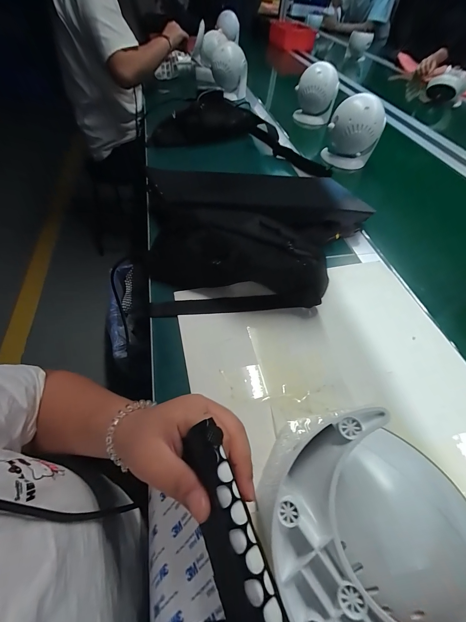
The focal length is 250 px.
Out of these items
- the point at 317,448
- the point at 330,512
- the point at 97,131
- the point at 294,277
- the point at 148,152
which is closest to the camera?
the point at 330,512

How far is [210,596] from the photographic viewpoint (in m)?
0.166

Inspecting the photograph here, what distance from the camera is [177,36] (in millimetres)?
843

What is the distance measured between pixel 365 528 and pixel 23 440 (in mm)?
310

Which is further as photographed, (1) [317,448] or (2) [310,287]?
(2) [310,287]

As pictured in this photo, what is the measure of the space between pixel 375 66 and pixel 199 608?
213.9 centimetres

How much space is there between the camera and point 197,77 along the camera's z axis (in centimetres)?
104.3

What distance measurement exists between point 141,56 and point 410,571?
123.4 centimetres

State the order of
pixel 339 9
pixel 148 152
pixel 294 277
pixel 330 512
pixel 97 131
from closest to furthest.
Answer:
pixel 330 512 → pixel 294 277 → pixel 148 152 → pixel 97 131 → pixel 339 9

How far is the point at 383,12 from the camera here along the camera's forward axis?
1.758 meters

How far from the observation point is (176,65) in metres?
1.041

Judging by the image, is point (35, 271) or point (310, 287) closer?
point (310, 287)

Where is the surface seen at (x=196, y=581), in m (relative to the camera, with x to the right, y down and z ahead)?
(-0.025, 0.186, 0.175)

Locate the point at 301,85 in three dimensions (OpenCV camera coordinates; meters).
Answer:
(0.201, -0.660, 0.746)

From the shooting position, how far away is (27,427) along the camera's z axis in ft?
0.844

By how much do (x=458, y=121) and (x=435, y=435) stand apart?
1459 millimetres

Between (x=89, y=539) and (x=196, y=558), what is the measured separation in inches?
3.84

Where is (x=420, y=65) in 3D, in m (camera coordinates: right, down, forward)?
(0.867, -1.133, 1.176)

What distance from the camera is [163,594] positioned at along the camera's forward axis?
18.8cm

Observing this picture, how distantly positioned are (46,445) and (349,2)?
3.006m

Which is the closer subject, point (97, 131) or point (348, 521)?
point (348, 521)

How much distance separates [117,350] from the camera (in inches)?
32.01

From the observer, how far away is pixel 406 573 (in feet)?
0.416
